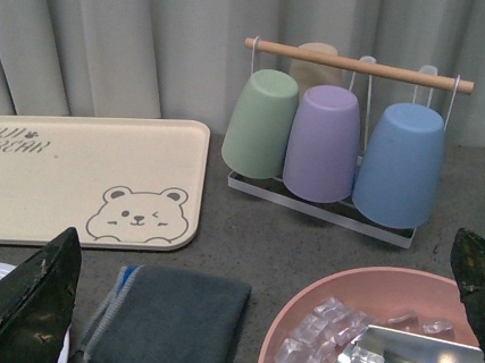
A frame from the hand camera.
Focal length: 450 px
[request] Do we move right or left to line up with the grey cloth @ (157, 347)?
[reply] Left.
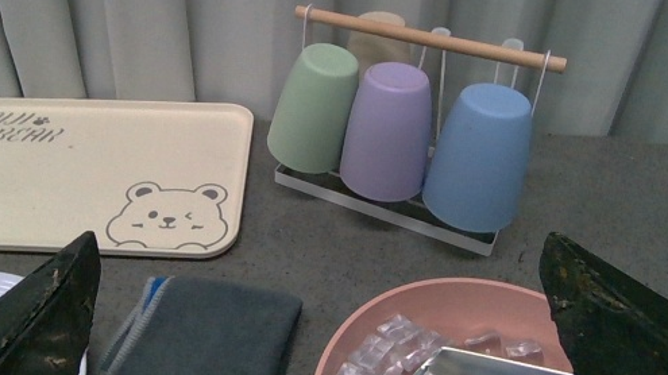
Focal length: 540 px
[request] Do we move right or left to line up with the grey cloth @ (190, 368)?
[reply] Left.
